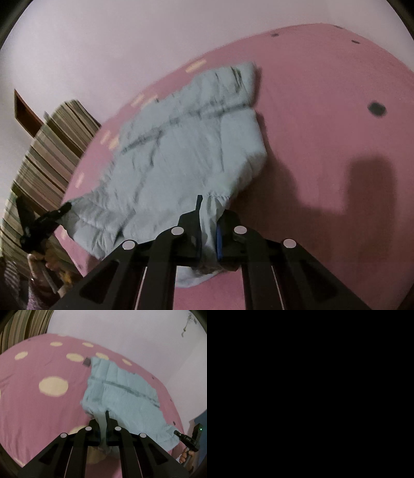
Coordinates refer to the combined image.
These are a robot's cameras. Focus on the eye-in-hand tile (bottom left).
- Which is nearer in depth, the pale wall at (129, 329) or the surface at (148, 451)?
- the surface at (148, 451)
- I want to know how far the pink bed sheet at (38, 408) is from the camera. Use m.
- 0.16 meters
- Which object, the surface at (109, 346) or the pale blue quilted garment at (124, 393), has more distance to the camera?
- the surface at (109, 346)
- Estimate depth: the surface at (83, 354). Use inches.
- 18 inches
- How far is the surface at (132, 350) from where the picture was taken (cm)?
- 74 centimeters
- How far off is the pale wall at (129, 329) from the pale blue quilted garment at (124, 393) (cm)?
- 74 centimeters
